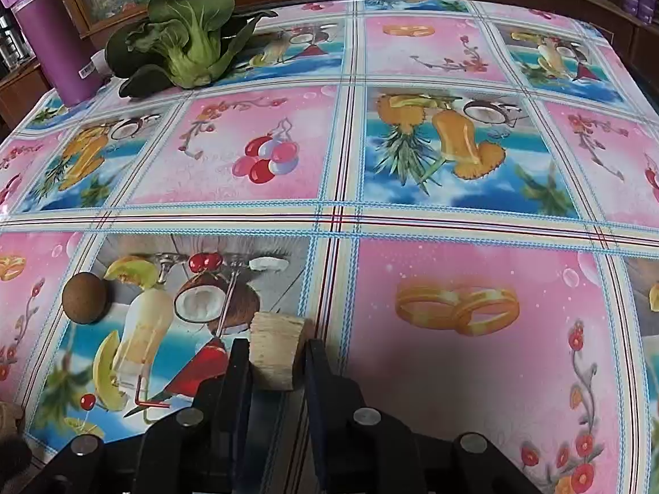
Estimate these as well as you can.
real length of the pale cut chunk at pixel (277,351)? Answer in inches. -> 1.1
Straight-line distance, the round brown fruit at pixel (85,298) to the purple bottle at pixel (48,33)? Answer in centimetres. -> 37.6
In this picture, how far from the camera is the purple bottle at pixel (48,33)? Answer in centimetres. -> 29.3
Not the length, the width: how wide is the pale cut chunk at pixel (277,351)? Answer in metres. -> 0.016
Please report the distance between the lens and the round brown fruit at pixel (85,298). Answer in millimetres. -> 149
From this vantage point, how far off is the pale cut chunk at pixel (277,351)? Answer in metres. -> 0.114
